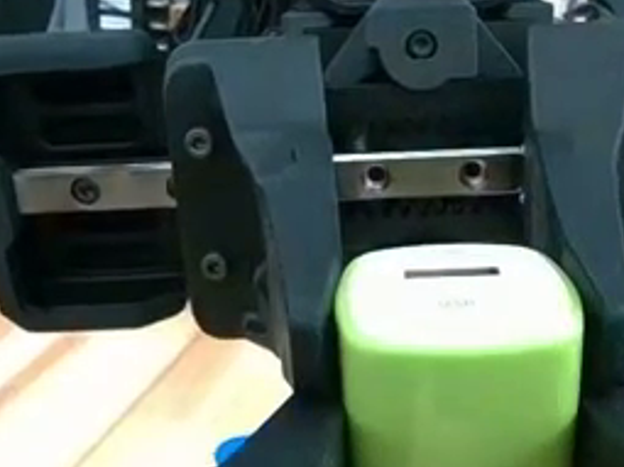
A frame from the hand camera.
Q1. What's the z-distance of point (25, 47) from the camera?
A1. 15.5 centimetres

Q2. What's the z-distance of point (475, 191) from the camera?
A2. 15.1 centimetres

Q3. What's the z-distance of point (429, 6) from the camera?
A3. 15.8 centimetres

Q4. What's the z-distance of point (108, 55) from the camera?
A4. 15.5 centimetres

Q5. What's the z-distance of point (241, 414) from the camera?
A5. 44.8 centimetres

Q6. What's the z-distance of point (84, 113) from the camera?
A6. 15.8 centimetres

